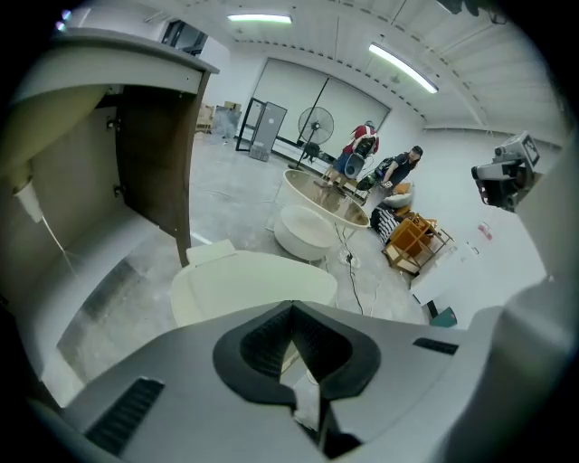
The camera is separated from point (239, 217) by 100.8 cm.
The estimated distance from point (332, 240) to point (386, 266) is 104.6 cm.
The scene depth at point (171, 218) is 39.1 cm.
Straight-line distance, point (171, 218) to point (280, 250): 67.1 cm.
The z-distance from the camera to point (386, 266) is 140.4 cm.
The scene depth at point (332, 240) is 92.7 cm.
